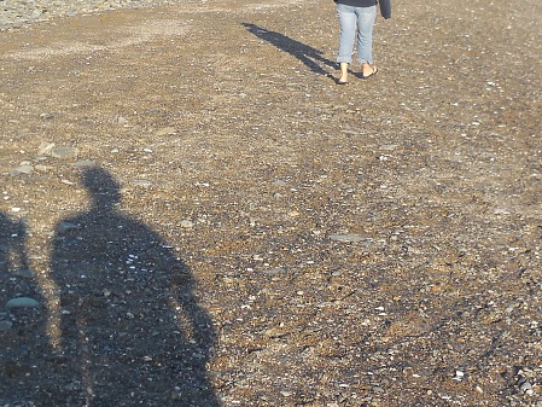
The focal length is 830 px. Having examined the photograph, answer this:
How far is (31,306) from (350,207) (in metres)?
3.34

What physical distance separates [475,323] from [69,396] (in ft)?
9.28

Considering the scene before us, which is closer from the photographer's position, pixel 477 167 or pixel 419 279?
pixel 419 279

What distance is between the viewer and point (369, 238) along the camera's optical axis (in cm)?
702

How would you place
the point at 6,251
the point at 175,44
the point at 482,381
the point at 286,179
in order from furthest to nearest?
the point at 175,44, the point at 286,179, the point at 6,251, the point at 482,381

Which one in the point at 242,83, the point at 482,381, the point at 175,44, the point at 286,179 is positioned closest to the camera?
the point at 482,381

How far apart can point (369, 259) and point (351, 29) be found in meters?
6.65

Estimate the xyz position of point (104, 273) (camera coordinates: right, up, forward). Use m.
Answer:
(-1.18, -0.50, 5.89)

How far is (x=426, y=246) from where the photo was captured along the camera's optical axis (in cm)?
699

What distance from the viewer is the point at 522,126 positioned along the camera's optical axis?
11190 millimetres

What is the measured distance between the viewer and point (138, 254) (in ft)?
20.7

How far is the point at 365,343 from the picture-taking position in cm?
539

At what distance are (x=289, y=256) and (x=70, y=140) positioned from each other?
3.43 m

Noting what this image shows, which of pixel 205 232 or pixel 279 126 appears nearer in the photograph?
pixel 205 232

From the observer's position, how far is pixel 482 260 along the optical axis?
6848 millimetres

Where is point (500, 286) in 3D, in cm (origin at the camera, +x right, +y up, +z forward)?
(173, -63, 640)

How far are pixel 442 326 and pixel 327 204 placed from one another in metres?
2.26

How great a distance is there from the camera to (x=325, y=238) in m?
6.96

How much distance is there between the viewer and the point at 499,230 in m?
7.54

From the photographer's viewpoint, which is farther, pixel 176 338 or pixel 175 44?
pixel 175 44

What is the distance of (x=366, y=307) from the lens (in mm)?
5865

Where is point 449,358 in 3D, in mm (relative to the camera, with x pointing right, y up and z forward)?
(1122, -971, 5331)

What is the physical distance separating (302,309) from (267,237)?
1.24 metres
